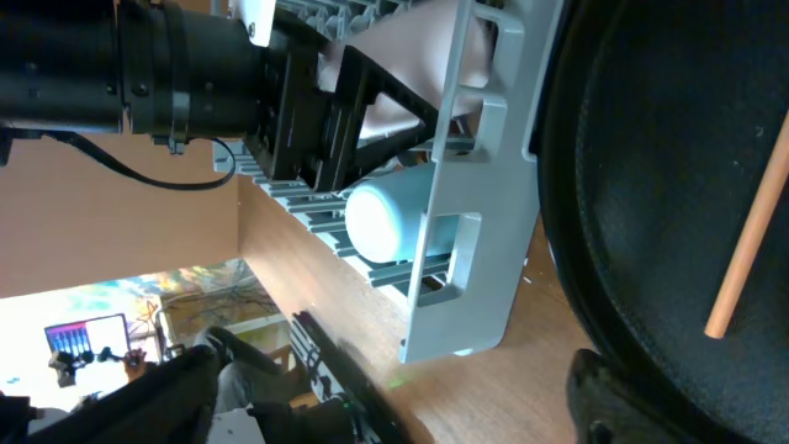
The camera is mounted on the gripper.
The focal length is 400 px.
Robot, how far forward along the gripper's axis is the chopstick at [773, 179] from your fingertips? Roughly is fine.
About 10 cm.
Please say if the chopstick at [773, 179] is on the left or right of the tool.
Right.
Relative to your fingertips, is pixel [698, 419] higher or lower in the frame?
Lower.
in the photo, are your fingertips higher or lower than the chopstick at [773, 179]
Lower.
